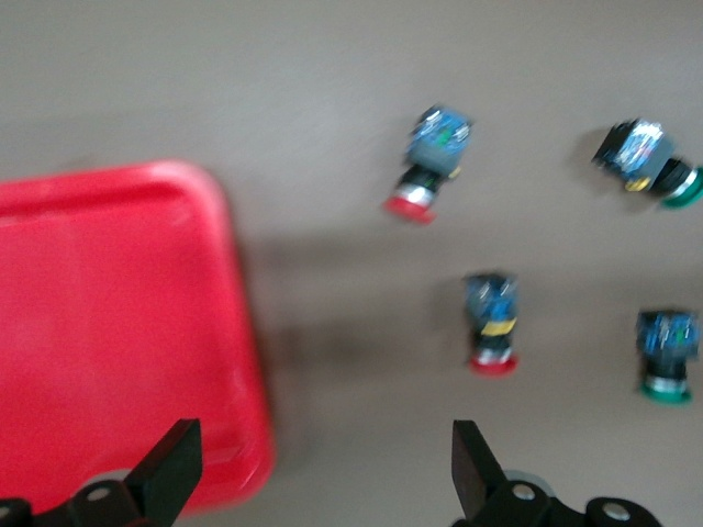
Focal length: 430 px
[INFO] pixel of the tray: (110, 331)
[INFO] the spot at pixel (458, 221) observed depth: 33.9 centimetres
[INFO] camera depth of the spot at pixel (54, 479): 34.6 centimetres
